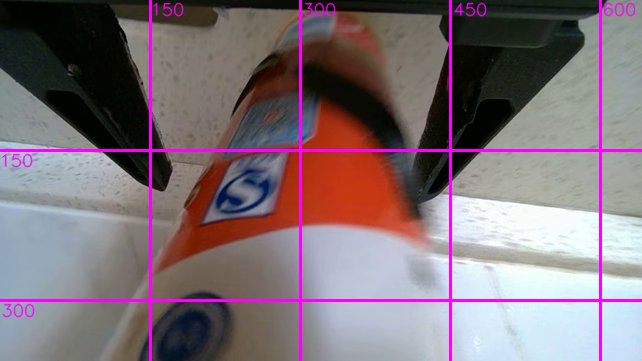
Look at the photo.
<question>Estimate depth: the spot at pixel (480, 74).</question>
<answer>approx. 75 millimetres</answer>
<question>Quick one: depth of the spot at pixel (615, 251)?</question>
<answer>approx. 216 millimetres</answer>
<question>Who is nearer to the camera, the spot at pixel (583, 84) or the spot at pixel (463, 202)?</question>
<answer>the spot at pixel (583, 84)</answer>
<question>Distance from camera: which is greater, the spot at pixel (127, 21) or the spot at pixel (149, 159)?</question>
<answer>the spot at pixel (127, 21)</answer>
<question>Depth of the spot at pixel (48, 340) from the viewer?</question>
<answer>approx. 154 millimetres</answer>
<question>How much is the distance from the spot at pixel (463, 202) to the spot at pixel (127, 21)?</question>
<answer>approx. 235 millimetres</answer>
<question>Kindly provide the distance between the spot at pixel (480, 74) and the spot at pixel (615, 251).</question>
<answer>approx. 227 millimetres</answer>
